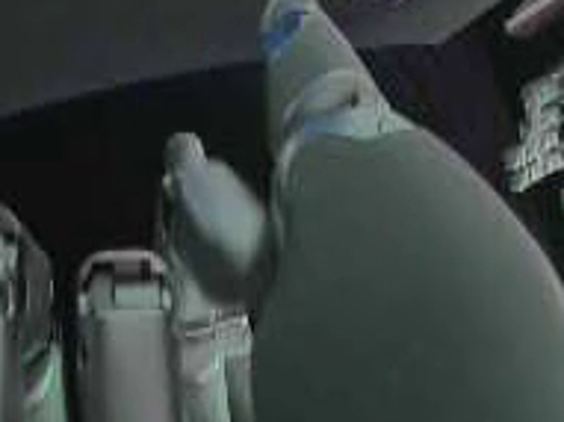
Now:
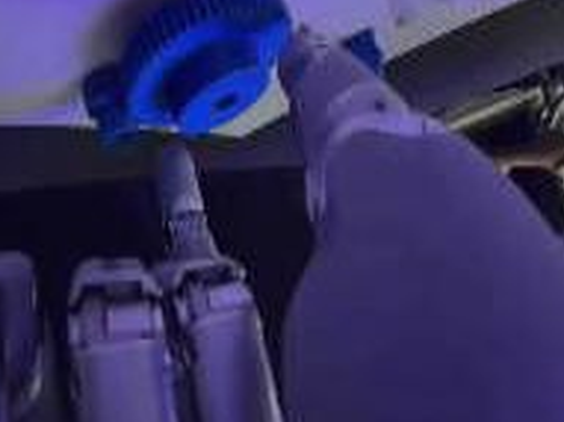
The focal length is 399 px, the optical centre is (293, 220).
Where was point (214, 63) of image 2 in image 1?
moved
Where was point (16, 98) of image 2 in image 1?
out of view
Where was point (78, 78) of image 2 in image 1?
out of view
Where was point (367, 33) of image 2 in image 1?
out of view
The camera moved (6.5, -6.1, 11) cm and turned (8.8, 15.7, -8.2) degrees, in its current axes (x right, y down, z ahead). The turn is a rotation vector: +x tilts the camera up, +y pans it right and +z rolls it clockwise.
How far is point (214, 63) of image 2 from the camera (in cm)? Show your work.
Same point in image 1: it moved, so can't triangulate
Depth: about 11.9 cm
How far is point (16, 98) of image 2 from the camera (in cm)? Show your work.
Same point in image 1: out of view, so can't triangulate
Depth: about 12.8 cm
